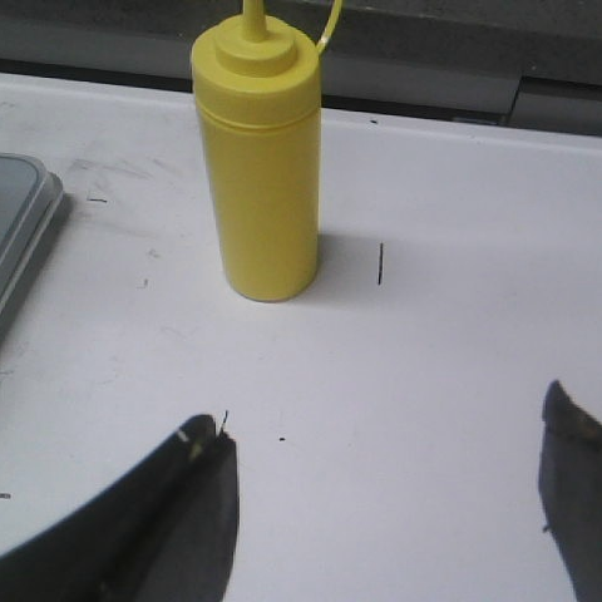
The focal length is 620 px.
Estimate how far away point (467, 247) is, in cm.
45.1
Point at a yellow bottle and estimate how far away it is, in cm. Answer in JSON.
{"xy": [255, 65], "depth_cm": 27.7}
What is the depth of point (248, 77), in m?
0.281
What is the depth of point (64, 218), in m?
0.430
